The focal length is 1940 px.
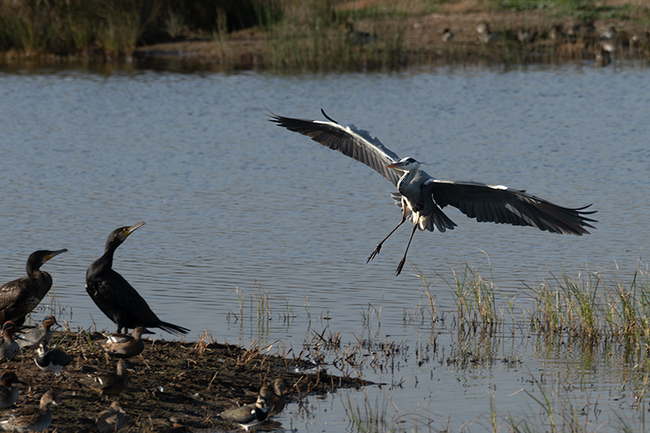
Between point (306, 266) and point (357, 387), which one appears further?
point (306, 266)

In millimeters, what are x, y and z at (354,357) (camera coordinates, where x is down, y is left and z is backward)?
(1112, -235, -15336)

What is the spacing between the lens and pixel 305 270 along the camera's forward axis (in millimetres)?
21000

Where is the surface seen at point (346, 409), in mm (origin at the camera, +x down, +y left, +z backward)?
(1310, -146, -13141)

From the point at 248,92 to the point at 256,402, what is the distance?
36772 mm

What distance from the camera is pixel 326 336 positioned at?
16.4m

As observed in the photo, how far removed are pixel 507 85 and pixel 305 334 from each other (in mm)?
33857

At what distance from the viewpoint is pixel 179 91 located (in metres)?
48.8

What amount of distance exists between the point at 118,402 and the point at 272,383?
1.89m

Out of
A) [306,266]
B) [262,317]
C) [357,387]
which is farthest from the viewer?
[306,266]

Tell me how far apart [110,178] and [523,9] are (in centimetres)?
3915

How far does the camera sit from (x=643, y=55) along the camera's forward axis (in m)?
62.7

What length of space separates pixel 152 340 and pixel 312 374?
133 centimetres

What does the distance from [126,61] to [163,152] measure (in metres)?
28.0

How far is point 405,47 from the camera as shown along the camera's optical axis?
62437 mm

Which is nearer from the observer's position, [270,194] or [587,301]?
[587,301]

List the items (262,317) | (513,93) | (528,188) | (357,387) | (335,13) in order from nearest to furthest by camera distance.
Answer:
(357,387) → (262,317) → (528,188) → (513,93) → (335,13)

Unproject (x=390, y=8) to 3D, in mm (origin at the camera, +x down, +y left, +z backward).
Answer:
(-7408, -2330, -69062)

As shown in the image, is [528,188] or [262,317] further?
[528,188]

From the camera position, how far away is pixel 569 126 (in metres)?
39.4

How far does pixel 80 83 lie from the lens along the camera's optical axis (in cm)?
5231

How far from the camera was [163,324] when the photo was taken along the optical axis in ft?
47.9

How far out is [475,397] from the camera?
13.9 m
